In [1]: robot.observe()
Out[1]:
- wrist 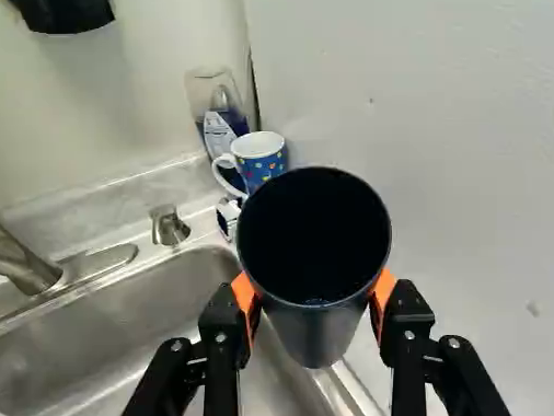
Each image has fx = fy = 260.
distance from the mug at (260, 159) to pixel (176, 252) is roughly 22.1 centimeters
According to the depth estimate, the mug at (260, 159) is 41.8 centimeters from the camera.
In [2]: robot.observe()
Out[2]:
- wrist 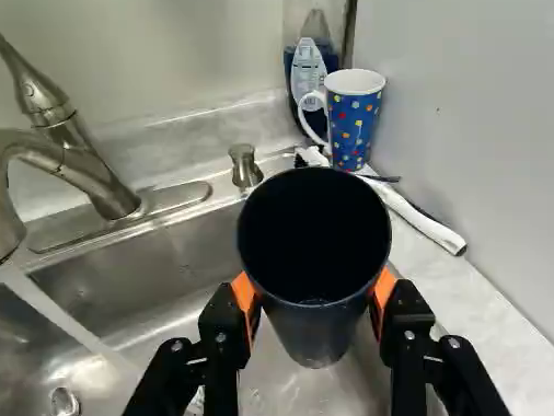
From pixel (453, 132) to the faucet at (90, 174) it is 43.3 centimeters.
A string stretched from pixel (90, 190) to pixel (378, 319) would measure 37.4 centimeters.
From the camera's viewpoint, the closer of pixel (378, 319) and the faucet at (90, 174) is pixel (378, 319).
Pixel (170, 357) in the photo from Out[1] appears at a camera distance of 11.7 centimeters.
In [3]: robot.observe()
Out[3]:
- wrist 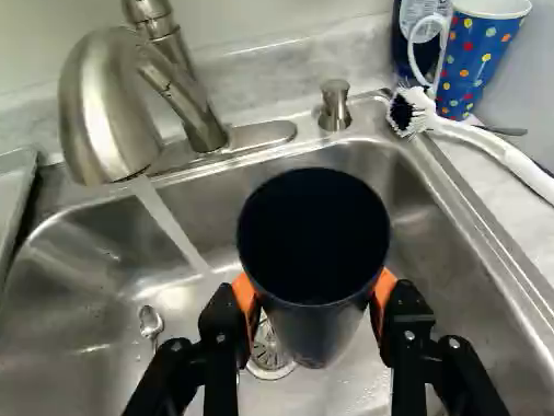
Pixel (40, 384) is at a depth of 32.3 centimeters.
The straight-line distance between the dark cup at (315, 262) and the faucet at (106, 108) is 16.4 centimeters.
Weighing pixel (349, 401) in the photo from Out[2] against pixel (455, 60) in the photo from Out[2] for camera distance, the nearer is pixel (455, 60) in the photo from Out[2].
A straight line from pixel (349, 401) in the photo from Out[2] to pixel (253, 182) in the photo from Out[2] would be 38.7 centimeters long.
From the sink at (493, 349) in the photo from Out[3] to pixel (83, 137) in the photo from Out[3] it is 40.4 centimeters.
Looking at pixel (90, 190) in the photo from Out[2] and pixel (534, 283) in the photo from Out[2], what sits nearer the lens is pixel (534, 283) in the photo from Out[2].
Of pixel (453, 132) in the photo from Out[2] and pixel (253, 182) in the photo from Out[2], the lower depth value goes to pixel (453, 132) in the photo from Out[2].
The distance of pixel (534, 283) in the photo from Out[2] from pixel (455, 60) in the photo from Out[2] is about 25.2 centimeters.
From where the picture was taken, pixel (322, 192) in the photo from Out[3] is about 16.6 centimeters away.
